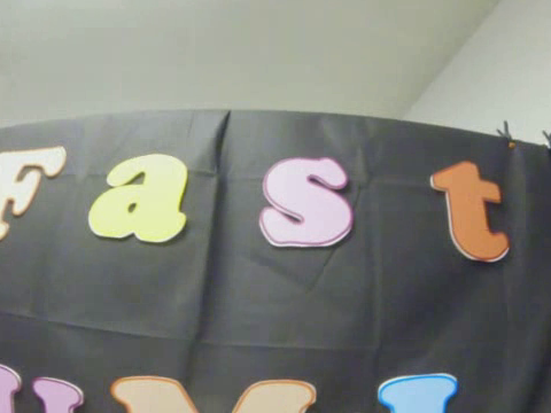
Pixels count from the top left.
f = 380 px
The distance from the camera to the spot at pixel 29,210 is 76 centimeters.
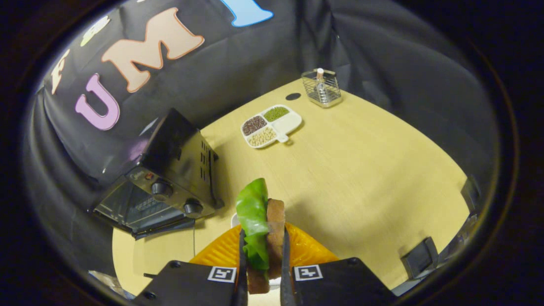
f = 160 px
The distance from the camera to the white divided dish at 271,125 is 42 centimeters.
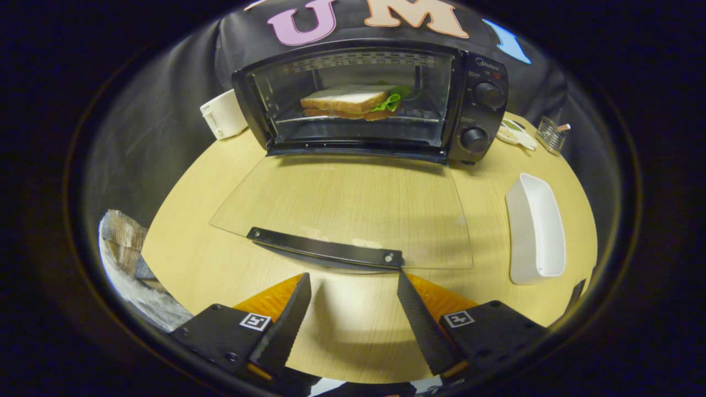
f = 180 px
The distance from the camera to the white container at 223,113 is 31 centimeters.
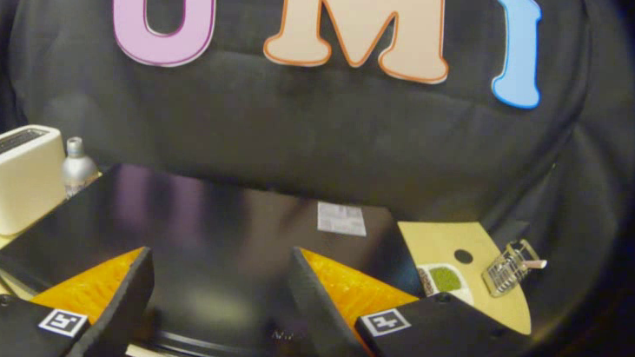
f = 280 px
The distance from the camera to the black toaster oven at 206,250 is 20 centimeters.
